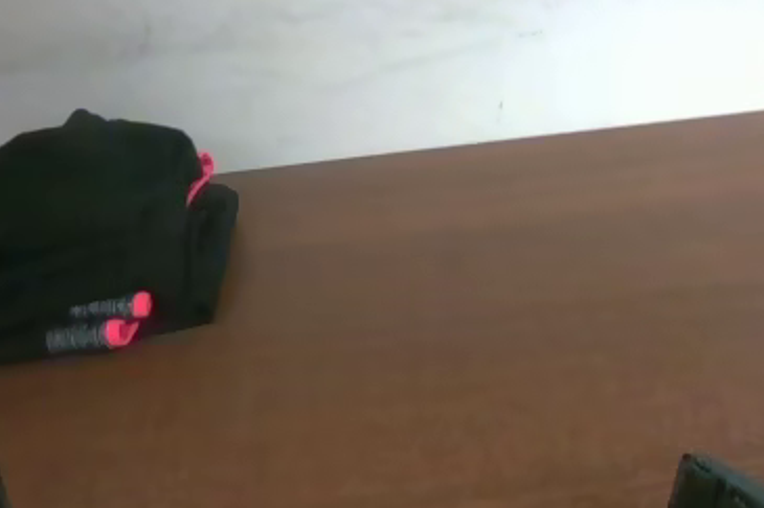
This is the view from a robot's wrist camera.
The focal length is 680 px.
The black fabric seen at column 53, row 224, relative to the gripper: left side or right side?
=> Left, as far as I can tell.
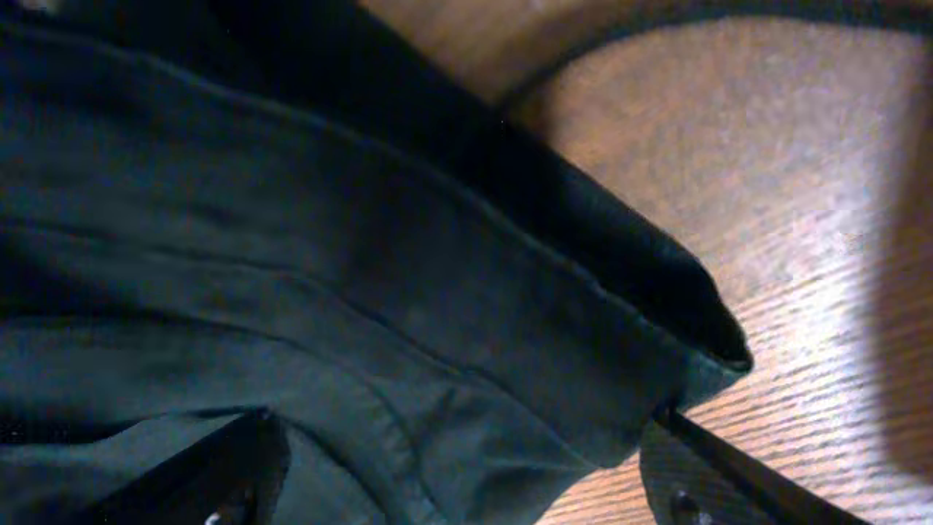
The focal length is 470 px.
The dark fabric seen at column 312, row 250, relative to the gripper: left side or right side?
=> Left, as far as I can tell.
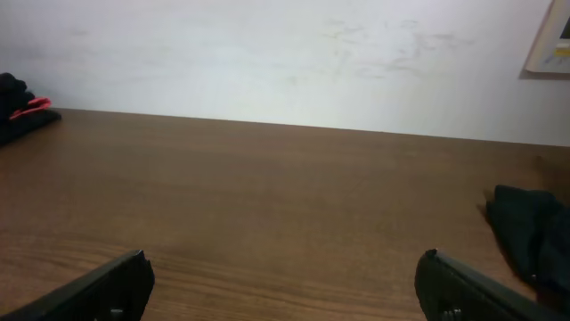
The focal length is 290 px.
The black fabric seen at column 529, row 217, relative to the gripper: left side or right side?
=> Right, as far as I can tell.
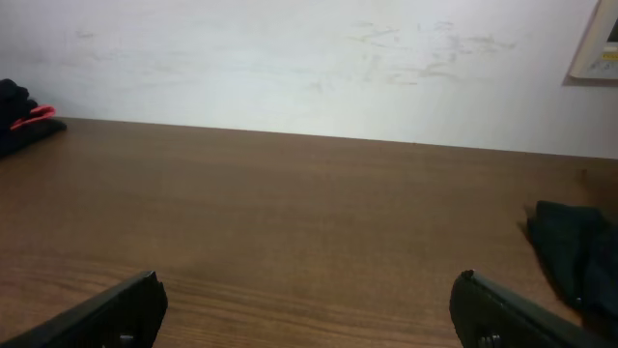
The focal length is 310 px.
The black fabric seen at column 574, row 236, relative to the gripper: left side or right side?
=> Right, as far as I can tell.
